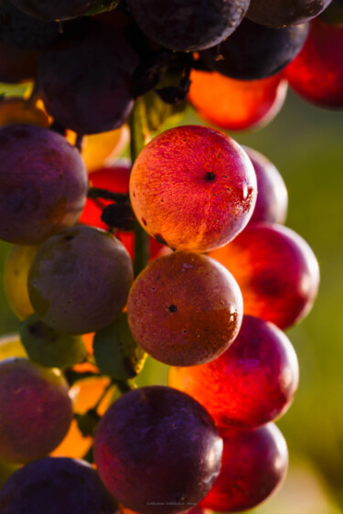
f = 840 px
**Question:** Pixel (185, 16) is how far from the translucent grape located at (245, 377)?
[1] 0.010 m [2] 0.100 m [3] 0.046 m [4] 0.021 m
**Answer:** 3

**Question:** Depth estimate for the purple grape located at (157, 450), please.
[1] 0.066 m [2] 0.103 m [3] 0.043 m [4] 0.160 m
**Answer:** 2

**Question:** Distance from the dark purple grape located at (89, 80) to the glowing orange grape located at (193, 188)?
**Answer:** 0.022 m.

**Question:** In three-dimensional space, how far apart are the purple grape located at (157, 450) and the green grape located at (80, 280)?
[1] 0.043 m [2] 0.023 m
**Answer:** 2

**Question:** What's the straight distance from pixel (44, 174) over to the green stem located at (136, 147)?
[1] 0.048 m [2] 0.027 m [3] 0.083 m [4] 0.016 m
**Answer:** 4

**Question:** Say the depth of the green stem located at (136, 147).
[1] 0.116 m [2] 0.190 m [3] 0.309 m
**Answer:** 1

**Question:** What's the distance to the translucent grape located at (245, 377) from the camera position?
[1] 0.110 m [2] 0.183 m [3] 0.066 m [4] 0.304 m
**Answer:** 1

